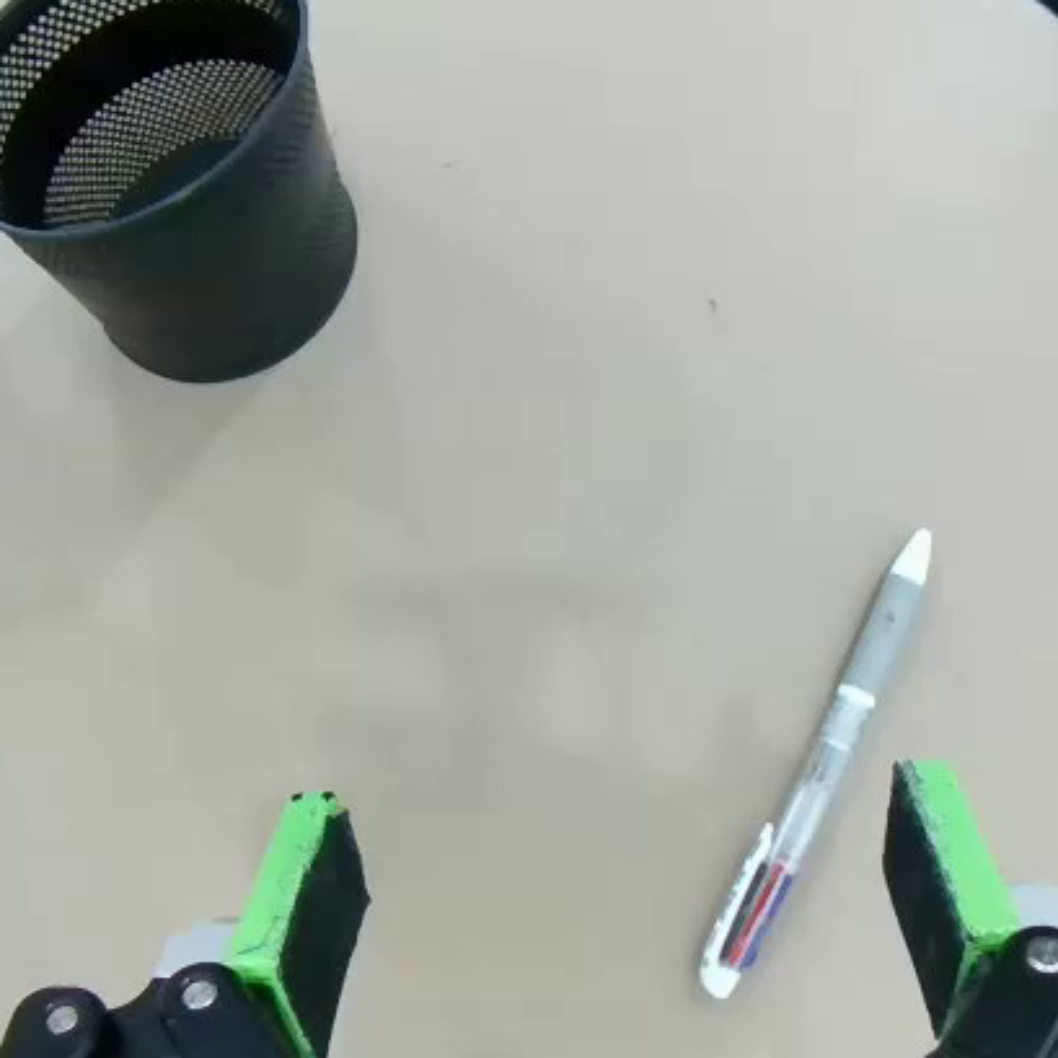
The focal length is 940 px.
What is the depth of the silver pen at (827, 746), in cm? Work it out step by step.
Physical span ≈ 14.4 cm
Opposite edges: (710, 992), (930, 532)
Span in the image = √((930 - 710)² + (992 - 532)²) = 510 px
Distance from the camera = focal length × physical span / span in the image = 940 × 14.4 / 510 = 26.5 cm
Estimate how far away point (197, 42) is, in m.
0.193
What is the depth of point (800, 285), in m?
0.267
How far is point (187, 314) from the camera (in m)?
0.199
